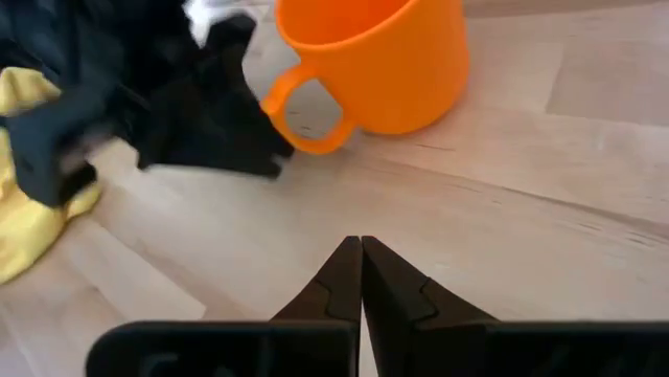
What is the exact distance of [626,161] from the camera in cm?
15.9

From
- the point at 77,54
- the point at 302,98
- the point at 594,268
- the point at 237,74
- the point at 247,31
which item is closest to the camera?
the point at 594,268

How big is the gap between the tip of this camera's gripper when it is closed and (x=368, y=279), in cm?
2.1

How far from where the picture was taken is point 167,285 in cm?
27.1

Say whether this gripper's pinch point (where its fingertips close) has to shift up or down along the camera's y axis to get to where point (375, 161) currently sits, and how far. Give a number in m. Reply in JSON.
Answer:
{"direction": "up", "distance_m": 0.037}

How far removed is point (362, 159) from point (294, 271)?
8.6 cm

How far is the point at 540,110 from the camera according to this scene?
0.18 metres

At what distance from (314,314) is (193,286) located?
0.23 meters

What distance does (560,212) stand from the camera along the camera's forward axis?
0.537 feet

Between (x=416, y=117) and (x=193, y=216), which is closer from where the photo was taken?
(x=416, y=117)

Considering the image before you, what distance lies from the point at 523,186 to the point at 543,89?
0.194 ft

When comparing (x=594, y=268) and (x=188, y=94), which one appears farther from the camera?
(x=188, y=94)

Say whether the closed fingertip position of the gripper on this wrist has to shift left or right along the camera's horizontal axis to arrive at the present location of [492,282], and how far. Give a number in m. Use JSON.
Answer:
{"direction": "right", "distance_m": 0.068}

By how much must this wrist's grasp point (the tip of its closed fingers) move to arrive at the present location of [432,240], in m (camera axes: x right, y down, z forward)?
(0.044, 0.009, 0.078)

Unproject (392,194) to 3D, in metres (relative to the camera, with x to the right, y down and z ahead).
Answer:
(0.037, 0.002, 0.209)

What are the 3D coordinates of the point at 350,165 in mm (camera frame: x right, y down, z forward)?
(13, -17, 230)

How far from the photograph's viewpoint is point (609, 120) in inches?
6.61

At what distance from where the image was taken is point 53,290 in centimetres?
34.6

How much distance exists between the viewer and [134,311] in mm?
278

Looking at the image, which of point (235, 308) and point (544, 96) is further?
point (235, 308)

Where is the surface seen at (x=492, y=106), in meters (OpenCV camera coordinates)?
(0.094, -0.049, 0.199)

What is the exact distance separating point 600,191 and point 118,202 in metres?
0.39

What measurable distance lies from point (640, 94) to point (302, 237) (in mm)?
198

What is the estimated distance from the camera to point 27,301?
361 millimetres

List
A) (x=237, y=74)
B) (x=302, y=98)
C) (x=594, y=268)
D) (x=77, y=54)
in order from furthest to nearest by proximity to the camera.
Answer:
1. (x=302, y=98)
2. (x=237, y=74)
3. (x=77, y=54)
4. (x=594, y=268)

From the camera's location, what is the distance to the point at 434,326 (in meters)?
0.06

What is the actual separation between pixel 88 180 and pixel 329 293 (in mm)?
171
